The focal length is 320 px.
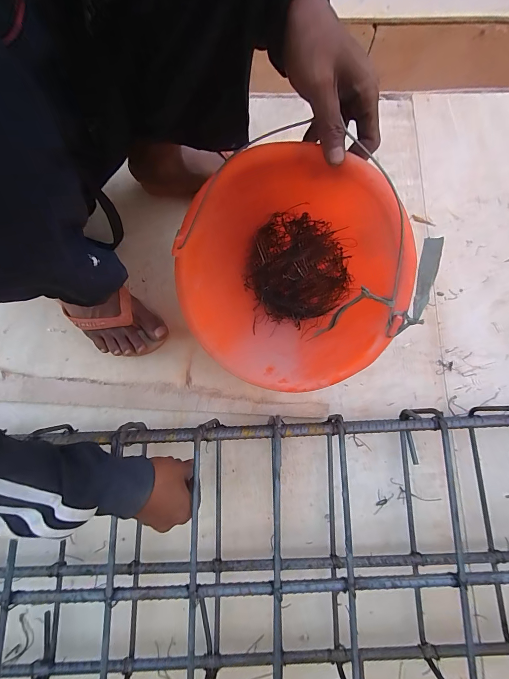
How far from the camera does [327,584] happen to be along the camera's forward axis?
0.32 meters

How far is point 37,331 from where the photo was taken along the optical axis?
1.596ft

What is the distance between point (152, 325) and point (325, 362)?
10.14 inches

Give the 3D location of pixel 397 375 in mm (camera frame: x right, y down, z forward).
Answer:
(221, 56, 487)

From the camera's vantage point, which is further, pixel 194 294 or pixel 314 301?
pixel 314 301

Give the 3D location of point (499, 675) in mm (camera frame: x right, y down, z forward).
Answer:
(290, 398, 375)

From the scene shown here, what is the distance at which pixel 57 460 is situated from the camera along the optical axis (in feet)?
0.88

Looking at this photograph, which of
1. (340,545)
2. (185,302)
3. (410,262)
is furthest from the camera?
(340,545)

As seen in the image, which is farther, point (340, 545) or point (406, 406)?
point (406, 406)

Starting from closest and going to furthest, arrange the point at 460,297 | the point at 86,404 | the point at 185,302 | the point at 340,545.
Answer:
the point at 185,302, the point at 340,545, the point at 86,404, the point at 460,297

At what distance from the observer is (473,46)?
61.2 centimetres

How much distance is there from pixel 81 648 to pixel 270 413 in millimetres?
374

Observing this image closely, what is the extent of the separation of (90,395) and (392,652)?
1.676ft

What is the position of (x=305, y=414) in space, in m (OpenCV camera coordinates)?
(0.073, 0.108, 0.456)

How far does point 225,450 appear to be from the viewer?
456 millimetres

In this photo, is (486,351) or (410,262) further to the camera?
(486,351)

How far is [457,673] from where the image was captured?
1.299 feet

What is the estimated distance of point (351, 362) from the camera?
0.33m

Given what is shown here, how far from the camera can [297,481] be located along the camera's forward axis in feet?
1.48

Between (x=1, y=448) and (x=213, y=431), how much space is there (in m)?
0.19

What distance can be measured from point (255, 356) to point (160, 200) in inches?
12.55

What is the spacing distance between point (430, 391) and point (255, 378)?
0.951ft

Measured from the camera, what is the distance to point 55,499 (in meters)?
0.25
